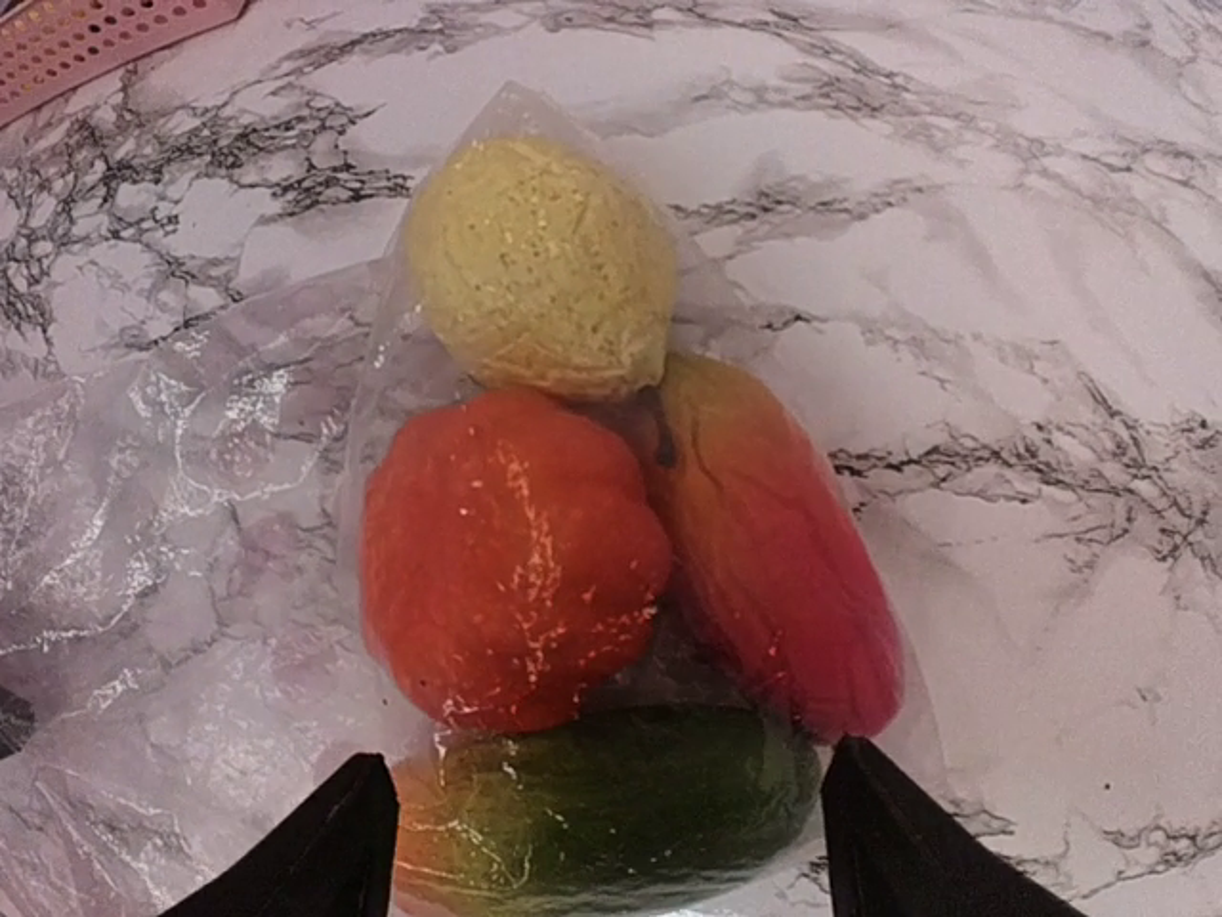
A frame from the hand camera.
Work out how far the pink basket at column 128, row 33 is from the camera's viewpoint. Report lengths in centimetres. 26.4 centimetres
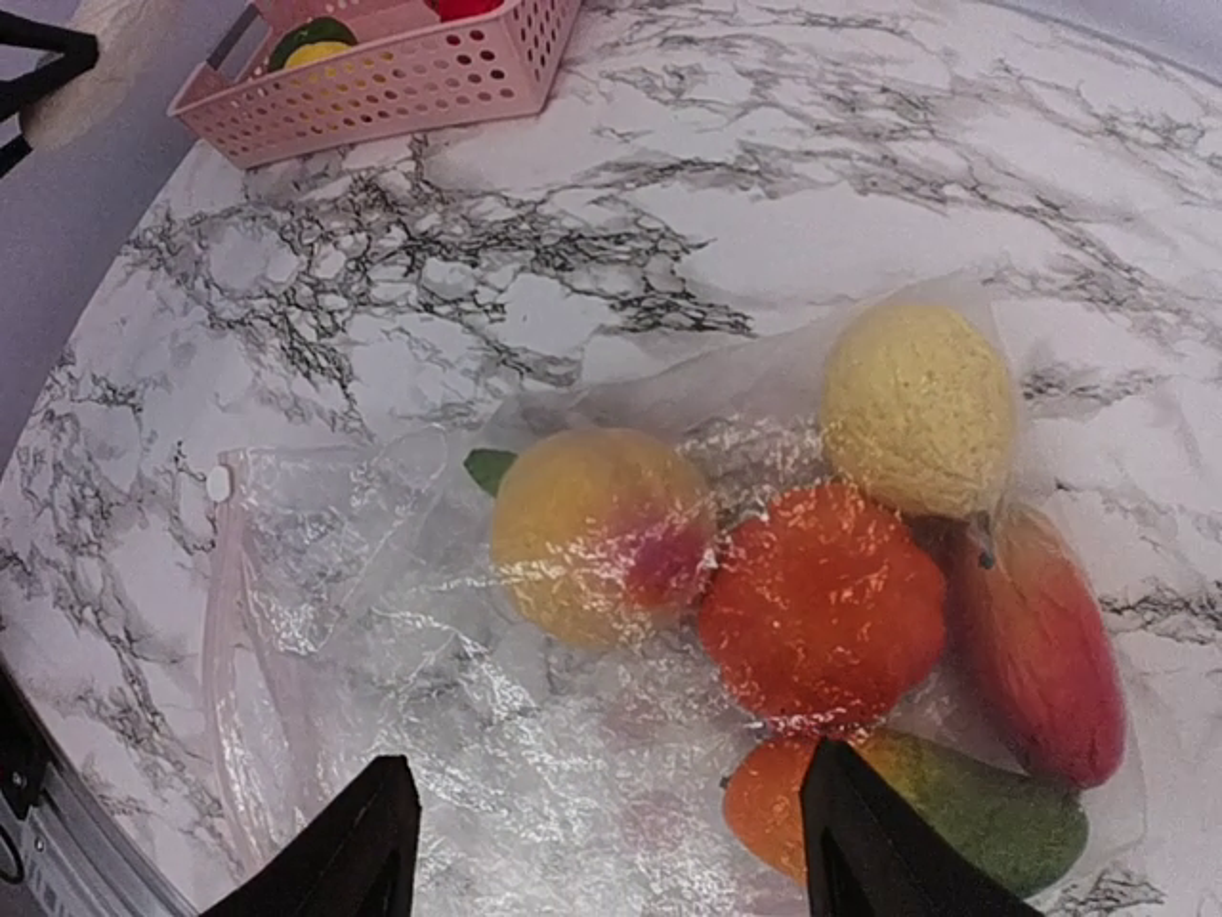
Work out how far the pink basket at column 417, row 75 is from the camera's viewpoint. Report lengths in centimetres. 33.8 centimetres
